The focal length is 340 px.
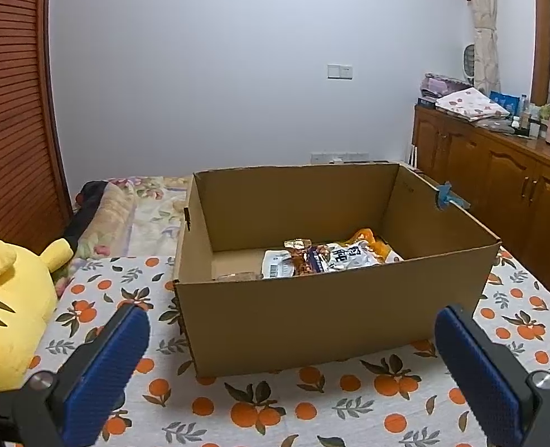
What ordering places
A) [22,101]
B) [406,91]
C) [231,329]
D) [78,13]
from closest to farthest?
[231,329] → [22,101] → [78,13] → [406,91]

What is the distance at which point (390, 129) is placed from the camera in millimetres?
2277

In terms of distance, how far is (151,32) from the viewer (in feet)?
5.674

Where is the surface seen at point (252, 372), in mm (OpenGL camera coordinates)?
(-22, -144, -309)

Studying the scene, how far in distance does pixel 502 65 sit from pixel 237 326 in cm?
232.3

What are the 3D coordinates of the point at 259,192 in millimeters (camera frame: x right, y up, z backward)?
(-21, 42, -469)

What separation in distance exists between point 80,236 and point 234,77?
147.1 cm

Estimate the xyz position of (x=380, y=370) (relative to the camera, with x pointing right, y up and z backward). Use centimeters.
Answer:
(10.3, -14.8, -30.8)

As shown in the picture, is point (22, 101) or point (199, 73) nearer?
point (22, 101)

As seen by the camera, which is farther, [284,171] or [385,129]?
[385,129]

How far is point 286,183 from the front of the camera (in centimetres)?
47.0

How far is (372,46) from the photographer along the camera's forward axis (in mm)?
1975

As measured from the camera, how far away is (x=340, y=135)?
2.252 meters

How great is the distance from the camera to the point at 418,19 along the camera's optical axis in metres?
1.900

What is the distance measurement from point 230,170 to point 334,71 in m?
1.870

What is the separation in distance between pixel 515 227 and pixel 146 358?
170.0 centimetres

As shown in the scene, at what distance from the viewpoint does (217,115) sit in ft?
6.749

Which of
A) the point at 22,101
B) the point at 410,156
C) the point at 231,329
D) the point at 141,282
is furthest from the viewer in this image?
the point at 410,156

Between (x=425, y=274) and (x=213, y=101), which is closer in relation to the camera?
(x=425, y=274)

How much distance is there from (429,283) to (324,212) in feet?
0.767

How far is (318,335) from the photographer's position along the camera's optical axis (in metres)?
0.293

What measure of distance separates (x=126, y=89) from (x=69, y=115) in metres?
0.441

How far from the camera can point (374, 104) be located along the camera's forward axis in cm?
217.3
